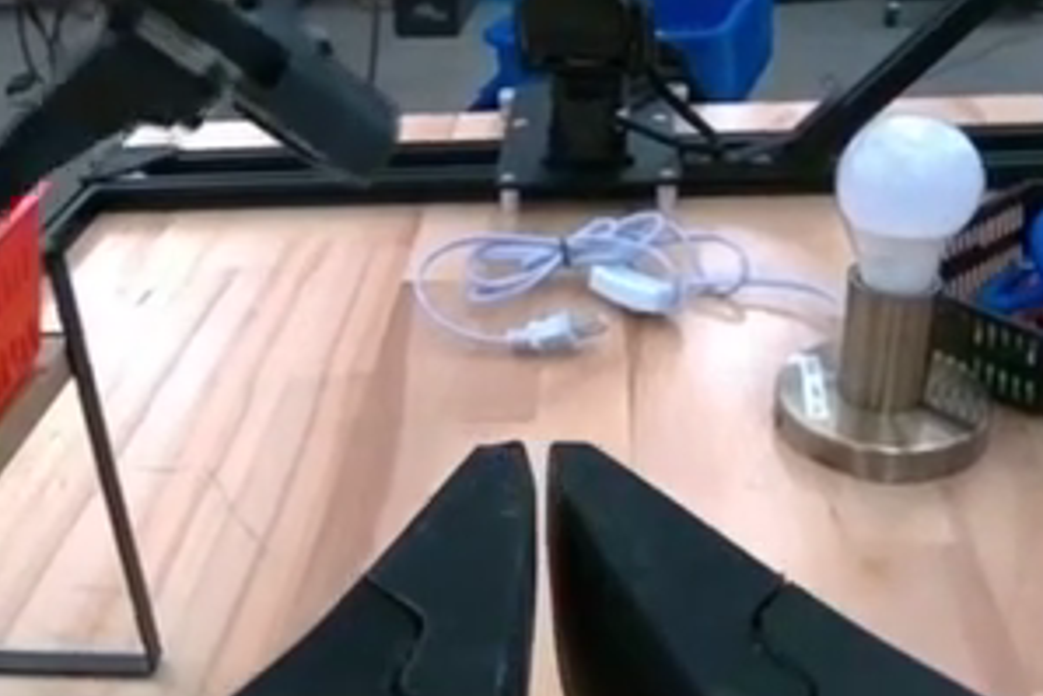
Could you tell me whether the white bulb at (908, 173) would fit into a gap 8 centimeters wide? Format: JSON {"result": true}
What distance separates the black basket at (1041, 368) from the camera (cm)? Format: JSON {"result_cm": 52.2}
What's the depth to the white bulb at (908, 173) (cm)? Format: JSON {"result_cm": 47.1}
